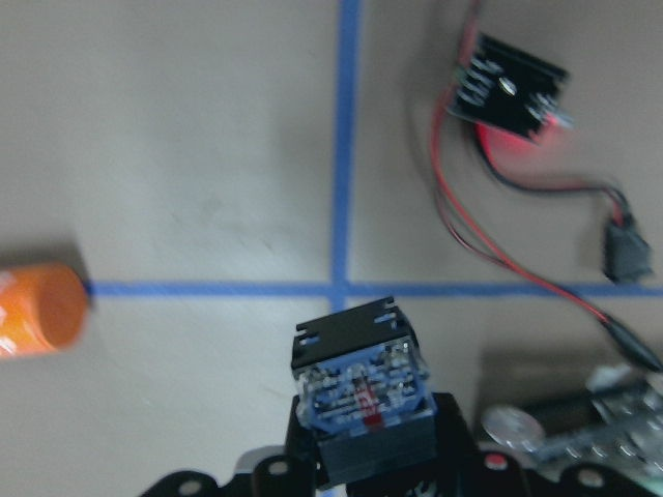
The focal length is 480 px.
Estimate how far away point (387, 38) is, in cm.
22.9
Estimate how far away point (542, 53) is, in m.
0.234
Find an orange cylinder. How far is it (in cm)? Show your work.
Location: (42, 297)
Edges: (43, 264), (43, 353)
Span in pixels = 353 - 264 = 89 px
Physical span ≈ 4.7 cm
Depth = focal length * physical span / span in pixels = 480 * 4.7 / 89 = 25.3 cm
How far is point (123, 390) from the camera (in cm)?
30.9
